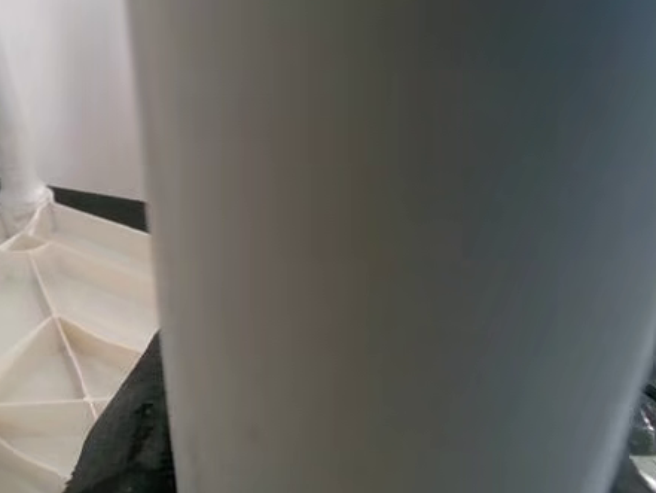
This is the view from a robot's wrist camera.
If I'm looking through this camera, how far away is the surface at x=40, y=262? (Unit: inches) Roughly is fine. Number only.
19
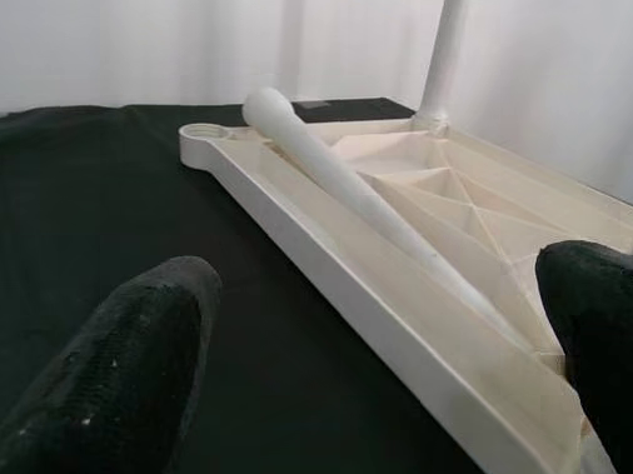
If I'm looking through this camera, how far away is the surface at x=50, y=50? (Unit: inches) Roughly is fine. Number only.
24
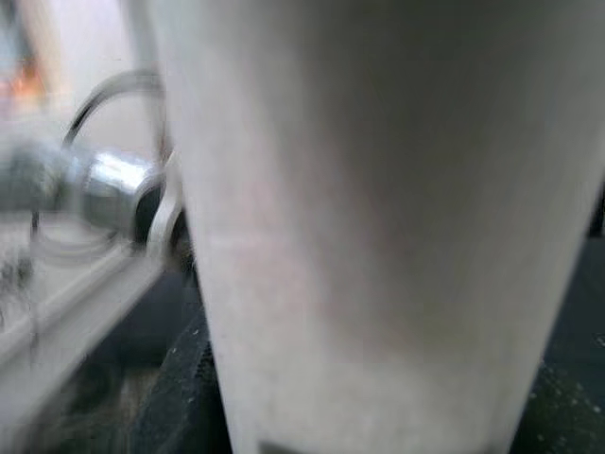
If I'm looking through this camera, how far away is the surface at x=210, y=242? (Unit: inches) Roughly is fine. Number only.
2
